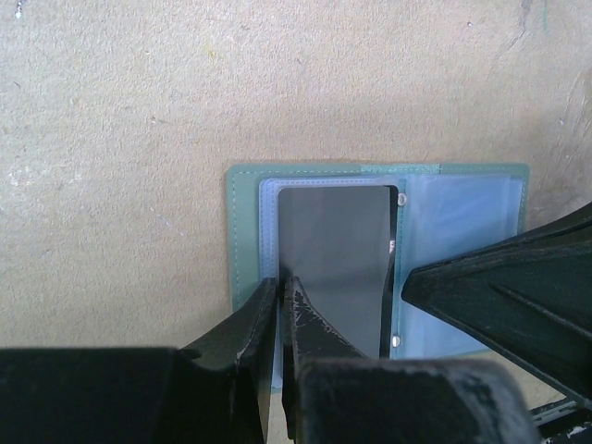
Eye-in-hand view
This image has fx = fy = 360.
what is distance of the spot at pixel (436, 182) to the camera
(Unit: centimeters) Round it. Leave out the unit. 17
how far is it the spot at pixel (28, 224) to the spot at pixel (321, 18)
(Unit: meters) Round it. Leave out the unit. 0.14
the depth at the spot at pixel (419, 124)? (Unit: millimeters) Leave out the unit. 170
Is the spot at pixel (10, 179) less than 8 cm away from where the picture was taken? No
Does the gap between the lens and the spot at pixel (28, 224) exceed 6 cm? Yes
